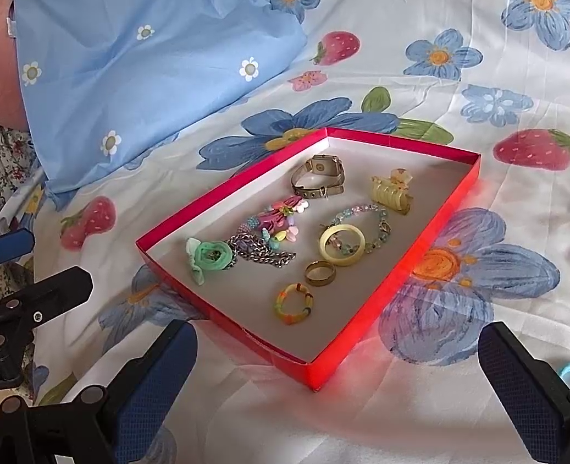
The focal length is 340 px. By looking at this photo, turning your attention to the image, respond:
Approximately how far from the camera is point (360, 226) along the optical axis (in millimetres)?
287

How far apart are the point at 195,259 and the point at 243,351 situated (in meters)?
0.12

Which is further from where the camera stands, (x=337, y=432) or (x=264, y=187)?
(x=264, y=187)

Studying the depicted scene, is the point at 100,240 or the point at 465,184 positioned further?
the point at 100,240

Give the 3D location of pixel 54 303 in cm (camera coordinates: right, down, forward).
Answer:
(-11.6, 3.5, 13.7)

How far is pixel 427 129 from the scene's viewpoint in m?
0.42

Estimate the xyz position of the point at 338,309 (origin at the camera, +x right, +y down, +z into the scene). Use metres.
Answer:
(0.034, 0.051, 0.217)

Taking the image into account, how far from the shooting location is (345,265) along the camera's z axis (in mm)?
249

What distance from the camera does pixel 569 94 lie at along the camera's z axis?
0.36 meters

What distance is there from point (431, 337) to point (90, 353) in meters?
0.29

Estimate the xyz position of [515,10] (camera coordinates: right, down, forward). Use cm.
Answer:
(37.2, -37.8, 37.6)

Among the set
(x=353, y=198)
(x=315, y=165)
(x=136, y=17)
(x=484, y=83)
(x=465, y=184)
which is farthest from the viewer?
(x=136, y=17)

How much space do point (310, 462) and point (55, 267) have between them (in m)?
0.44

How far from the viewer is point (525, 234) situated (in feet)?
0.73

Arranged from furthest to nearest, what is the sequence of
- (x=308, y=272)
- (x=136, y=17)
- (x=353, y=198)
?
(x=136, y=17), (x=353, y=198), (x=308, y=272)

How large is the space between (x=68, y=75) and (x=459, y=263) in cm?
77.5

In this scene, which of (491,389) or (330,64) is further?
(330,64)

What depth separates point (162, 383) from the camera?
0.274ft

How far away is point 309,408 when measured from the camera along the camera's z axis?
0.514 feet

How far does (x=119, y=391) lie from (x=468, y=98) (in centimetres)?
53.5

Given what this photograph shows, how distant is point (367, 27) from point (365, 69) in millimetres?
110

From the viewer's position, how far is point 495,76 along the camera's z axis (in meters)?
0.44

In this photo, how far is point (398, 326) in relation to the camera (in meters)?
0.19
